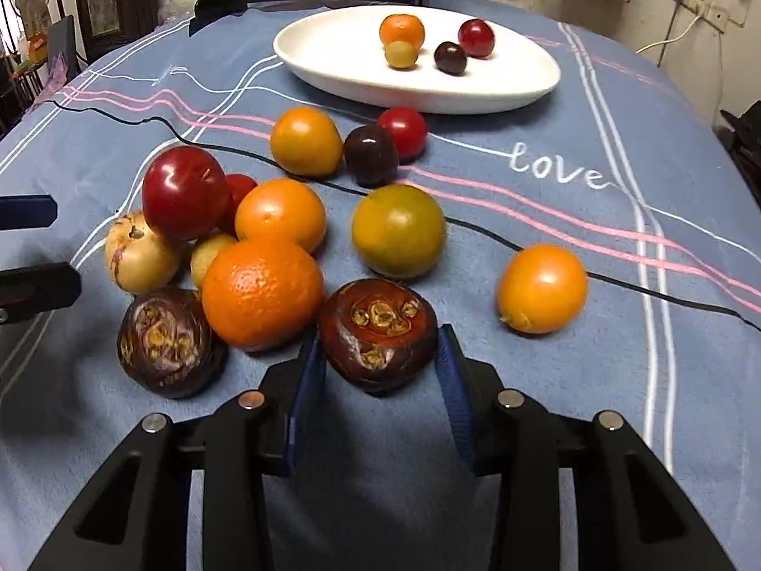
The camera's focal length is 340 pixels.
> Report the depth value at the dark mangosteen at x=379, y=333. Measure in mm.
106
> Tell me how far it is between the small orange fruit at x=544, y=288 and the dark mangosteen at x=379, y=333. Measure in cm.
6.3
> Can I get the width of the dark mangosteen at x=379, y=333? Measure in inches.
1.5
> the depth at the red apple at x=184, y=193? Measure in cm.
11.4
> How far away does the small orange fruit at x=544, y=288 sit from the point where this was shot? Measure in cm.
11.7
